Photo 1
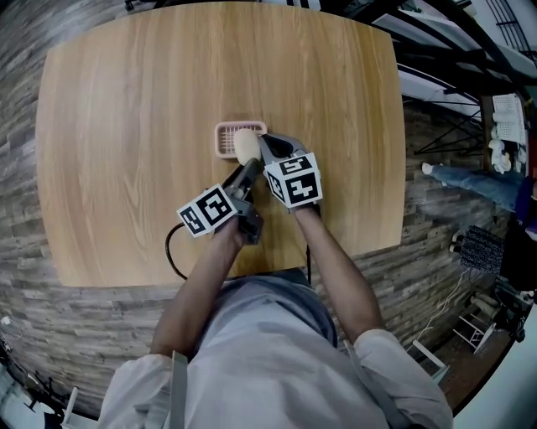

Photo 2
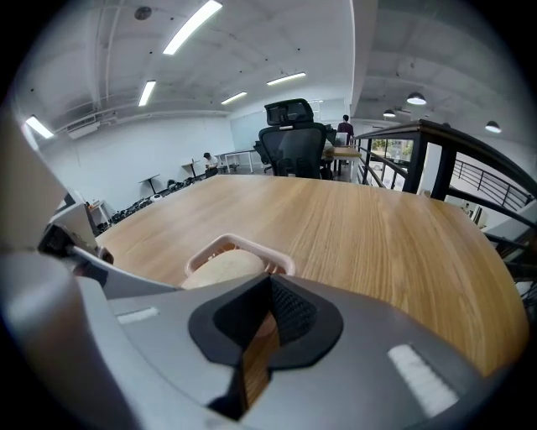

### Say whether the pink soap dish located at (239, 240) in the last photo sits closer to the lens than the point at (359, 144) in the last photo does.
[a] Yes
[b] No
[a] Yes

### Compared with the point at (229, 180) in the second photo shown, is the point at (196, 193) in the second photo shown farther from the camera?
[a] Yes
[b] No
[b] No

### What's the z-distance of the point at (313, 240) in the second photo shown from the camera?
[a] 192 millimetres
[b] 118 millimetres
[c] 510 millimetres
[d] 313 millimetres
[a] 192 millimetres

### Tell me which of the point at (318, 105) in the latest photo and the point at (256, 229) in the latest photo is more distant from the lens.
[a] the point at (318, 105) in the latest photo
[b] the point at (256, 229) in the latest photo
[a] the point at (318, 105) in the latest photo

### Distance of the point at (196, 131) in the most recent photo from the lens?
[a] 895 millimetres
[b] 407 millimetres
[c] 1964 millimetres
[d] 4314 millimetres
[d] 4314 millimetres

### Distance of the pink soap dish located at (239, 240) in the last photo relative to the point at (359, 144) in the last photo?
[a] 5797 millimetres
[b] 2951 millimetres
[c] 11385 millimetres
[b] 2951 millimetres

